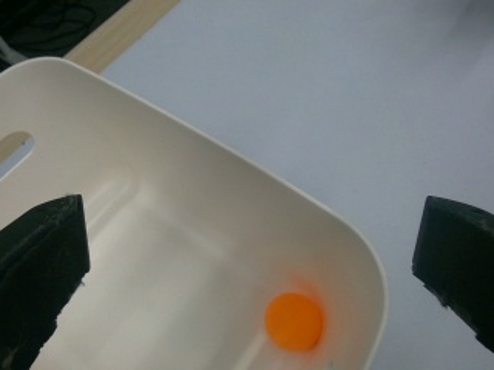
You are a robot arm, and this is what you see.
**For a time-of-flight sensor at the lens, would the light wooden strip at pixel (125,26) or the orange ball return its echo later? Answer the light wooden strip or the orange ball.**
The light wooden strip

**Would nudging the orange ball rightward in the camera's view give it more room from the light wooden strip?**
Yes

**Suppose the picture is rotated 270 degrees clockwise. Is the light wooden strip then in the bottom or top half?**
Bottom

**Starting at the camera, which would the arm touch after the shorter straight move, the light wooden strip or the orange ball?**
The orange ball

